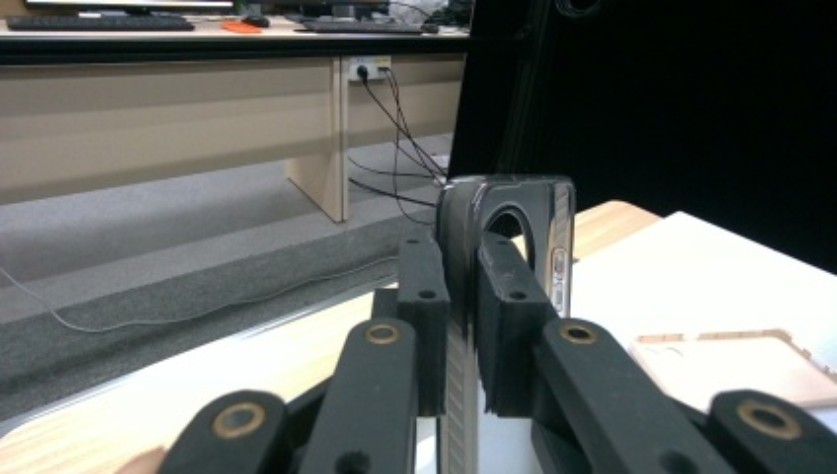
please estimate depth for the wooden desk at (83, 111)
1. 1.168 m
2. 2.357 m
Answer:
1. 1.168 m
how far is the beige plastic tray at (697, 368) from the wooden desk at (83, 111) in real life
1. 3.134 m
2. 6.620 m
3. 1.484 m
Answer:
3. 1.484 m
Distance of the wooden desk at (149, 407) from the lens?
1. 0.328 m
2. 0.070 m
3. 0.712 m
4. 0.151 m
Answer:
1. 0.328 m
